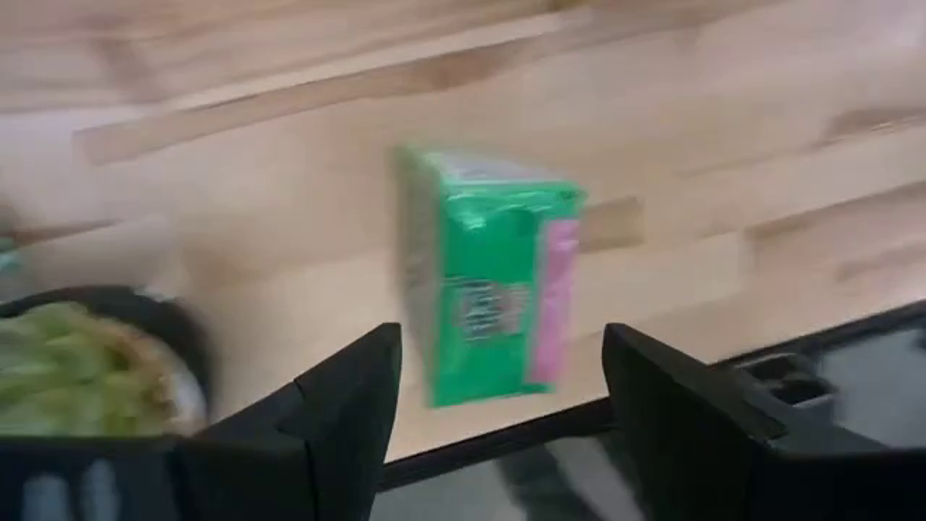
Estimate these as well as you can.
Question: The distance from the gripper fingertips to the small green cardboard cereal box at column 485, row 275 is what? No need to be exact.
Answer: approximately 3 centimeters

